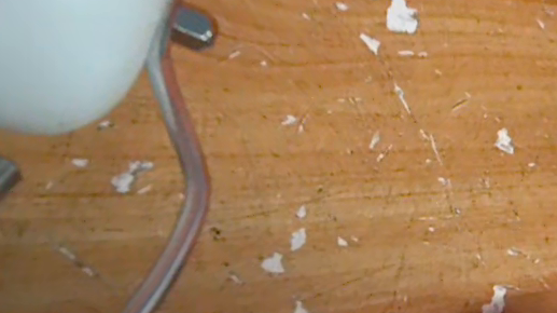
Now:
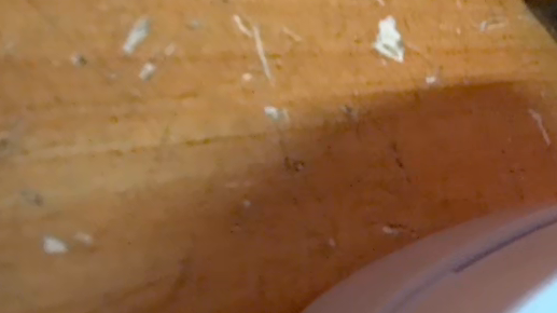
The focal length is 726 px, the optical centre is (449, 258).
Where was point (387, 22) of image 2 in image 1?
[502, 131]
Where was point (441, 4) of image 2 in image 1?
[534, 120]
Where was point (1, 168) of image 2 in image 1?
[319, 202]
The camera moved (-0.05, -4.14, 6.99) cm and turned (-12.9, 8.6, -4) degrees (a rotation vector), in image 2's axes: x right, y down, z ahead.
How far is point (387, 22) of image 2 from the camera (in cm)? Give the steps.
In image 1: (502, 131)
Lens distortion: small, but non-square pixels can throw off triangulation
Depth by eye ≈ 12.3 cm
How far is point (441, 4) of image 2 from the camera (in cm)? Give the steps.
In image 1: (534, 120)
Lens distortion: small, but non-square pixels can throw off triangulation
Depth by eye ≈ 13.3 cm
